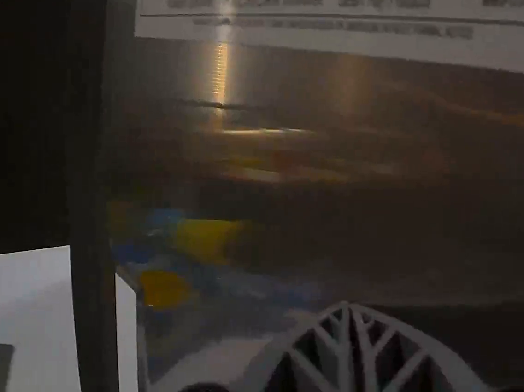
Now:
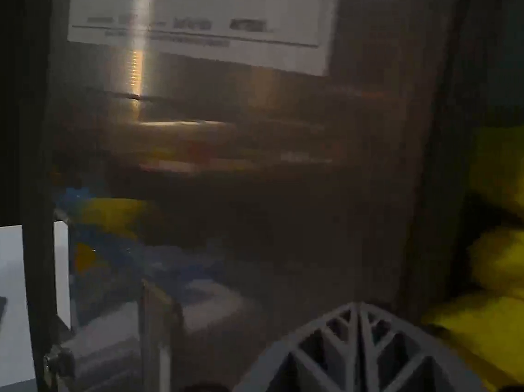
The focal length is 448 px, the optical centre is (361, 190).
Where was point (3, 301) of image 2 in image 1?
[10, 350]
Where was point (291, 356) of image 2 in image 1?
on the gripper
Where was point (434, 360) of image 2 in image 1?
on the gripper
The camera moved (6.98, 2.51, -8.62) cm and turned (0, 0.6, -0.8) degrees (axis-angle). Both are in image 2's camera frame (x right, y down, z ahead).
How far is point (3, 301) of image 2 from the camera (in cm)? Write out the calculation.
Match in image 1: (10, 350)
Lens distortion: too large to triangulate
Estimated depth ≈ 50.3 cm
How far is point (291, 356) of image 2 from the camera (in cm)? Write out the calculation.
Match in image 1: it moves with the camera, so can't triangulate
Estimated depth ≈ 9.4 cm
